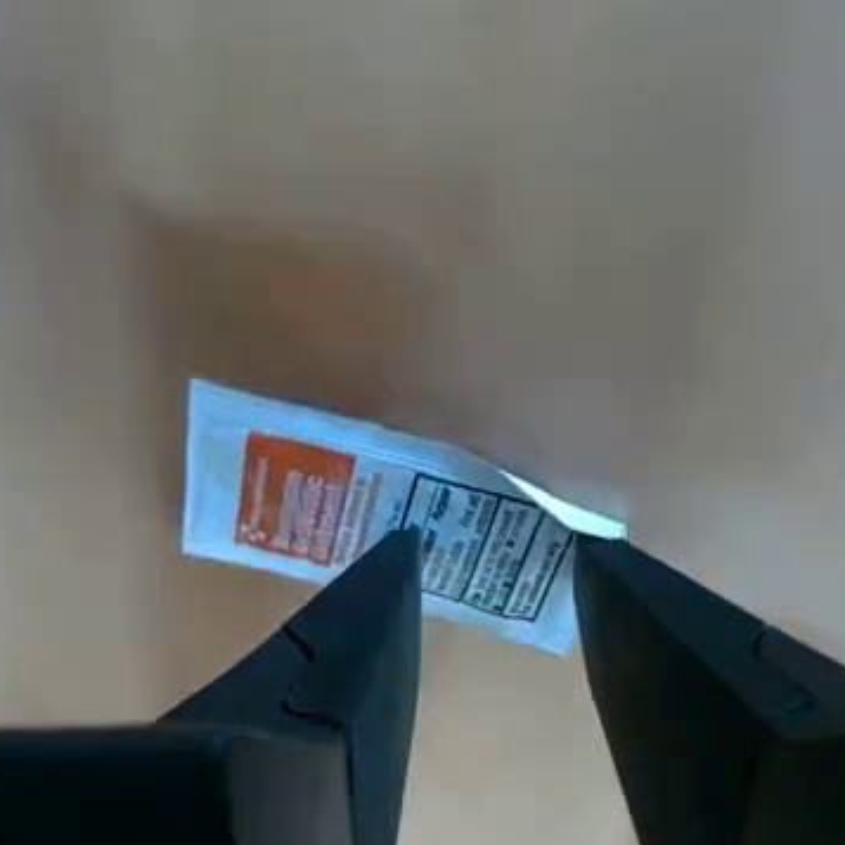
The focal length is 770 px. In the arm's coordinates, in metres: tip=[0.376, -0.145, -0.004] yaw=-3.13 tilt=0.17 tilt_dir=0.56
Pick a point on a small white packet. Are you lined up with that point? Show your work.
Small white packet: at (372, 512)
Going straight down, the gripper lands at: (508, 555)
Error right in the picture ~ -0.020 m
Error up in the picture ~ 0.005 m
Picture right, in the arm's axes = (cos(yaw), sin(yaw)) = (cos(-3.13), sin(-3.13)) = (-1.000, -0.012)
Picture up, in the arm's axes = (-sin(yaw), cos(yaw)) = (0.012, -1.000)
Move = error right * picture right + error up * picture up = -0.020 * (-1.000, -0.012) + 0.005 * (0.012, -1.000) = (0.020, -0.005) m
New position = tip + move = (0.376, -0.145) + (0.020, -0.005) = (0.396, -0.150) m
Distance to move = sqrt(0.020**2 + (-0.005)**2) = 0.021 m
Lined up (within 0.02 m)? 0.021 >= 0.02, so no
